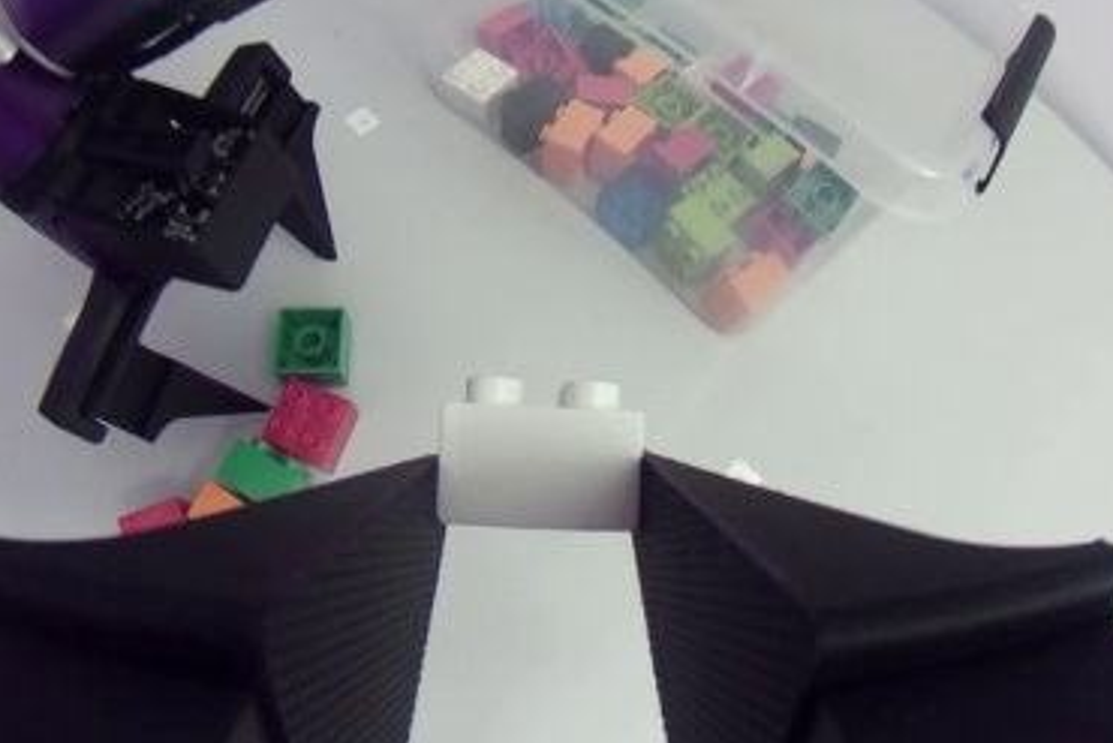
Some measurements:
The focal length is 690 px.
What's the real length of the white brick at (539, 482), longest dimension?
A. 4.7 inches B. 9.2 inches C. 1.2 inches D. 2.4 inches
C

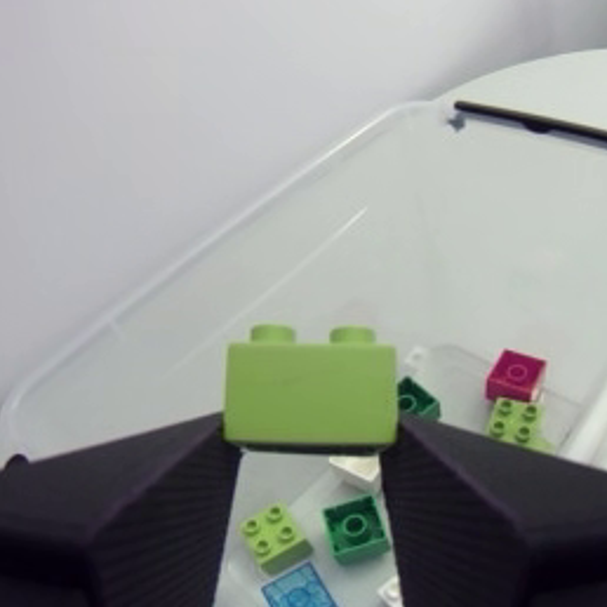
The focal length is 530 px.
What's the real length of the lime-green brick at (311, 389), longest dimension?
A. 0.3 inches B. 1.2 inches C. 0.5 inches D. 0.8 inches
B

